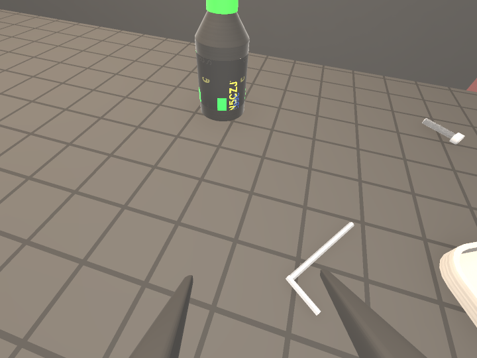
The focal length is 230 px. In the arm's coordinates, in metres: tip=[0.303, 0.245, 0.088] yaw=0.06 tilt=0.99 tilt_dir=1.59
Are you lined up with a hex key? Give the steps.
Hex key: at (311, 262)
Going straight down, the gripper lands at: (248, 301)
Offset right in the image ≈ 0.048 m
Offset up in the image ≈ 0.024 m
Image right, in the arm's axes = (cos(yaw), sin(yaw)) = (cos(0.06), sin(0.06)) = (0.998, 0.060)
Image up, in the arm's axes = (-sin(yaw), cos(yaw)) = (-0.060, 0.998)
Move = offset right * image right + offset up * image up = 0.048 * (0.998, 0.060) + 0.024 * (-0.060, 0.998) = (0.046, 0.027) m
Goal = tip + move = (0.303, 0.245) + (0.046, 0.027) = (0.349, 0.272) m
Length of the move = sqrt(0.046^2 + 0.027^2) = 0.053 m
Lined up (within 0.02 m)? 0.053 >= 0.02, so no
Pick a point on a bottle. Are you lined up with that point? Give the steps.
Bottle: at (222, 61)
Going straight down, the gripper lands at: (248, 301)
Offset right in the image ≈ -0.018 m
Offset up in the image ≈ 0.200 m
Image right, in the arm's axes = (cos(yaw), sin(yaw)) = (cos(0.06), sin(0.06)) = (0.998, 0.060)
Image up, in the arm's axes = (-sin(yaw), cos(yaw)) = (-0.060, 0.998)
Move = offset right * image right + offset up * image up = -0.018 * (0.998, 0.060) + 0.200 * (-0.060, 0.998) = (-0.030, 0.199) m
Goal = tip + move = (0.303, 0.245) + (-0.030, 0.199) = (0.273, 0.444) m
Length of the move = sqrt((-0.030)^2 + 0.199^2) = 0.201 m
Lined up (within 0.02 m)? 0.201 >= 0.02, so no
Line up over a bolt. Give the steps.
Bolt: at (443, 131)
Going straight down, the gripper lands at: (248, 301)
Offset right in the image ≈ 0.250 m
Offset up in the image ≈ 0.176 m
Image right, in the arm's axes = (cos(yaw), sin(yaw)) = (cos(0.06), sin(0.06)) = (0.998, 0.060)
Image up, in the arm's axes = (-sin(yaw), cos(yaw)) = (-0.060, 0.998)
Move = offset right * image right + offset up * image up = 0.250 * (0.998, 0.060) + 0.176 * (-0.060, 0.998) = (0.239, 0.191) m
Goal = tip + move = (0.303, 0.245) + (0.239, 0.191) = (0.542, 0.436) m
Length of the move = sqrt(0.239^2 + 0.191^2) = 0.306 m
Already lined up (within 0.02 m)? 0.306 >= 0.02, so no
